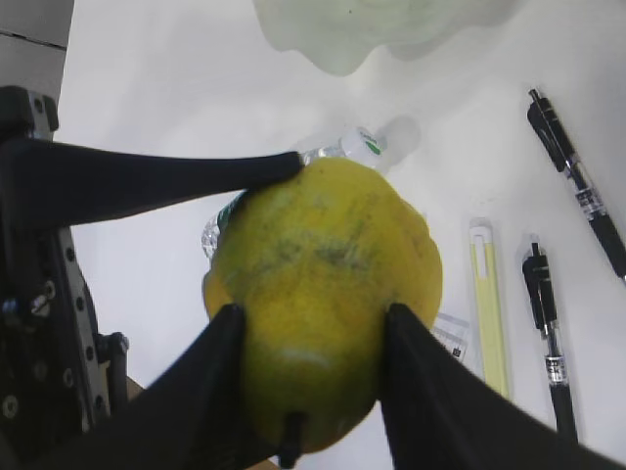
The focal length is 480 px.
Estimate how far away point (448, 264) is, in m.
0.366
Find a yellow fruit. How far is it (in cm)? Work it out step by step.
Position in the image: (320, 249)
Opposite edges: (272, 187), (375, 397)
Size in pixels = √((375 - 272)² + (397 - 187)²) = 234 px
Physical size ≈ 5.9 cm
Distance from the camera = focal length × physical size / size in pixels = 480 × 5.9 / 234 = 12.1 cm
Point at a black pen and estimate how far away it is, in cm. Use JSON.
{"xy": [542, 117], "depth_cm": 32.2}
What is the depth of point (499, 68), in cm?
34.6
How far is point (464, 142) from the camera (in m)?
0.360
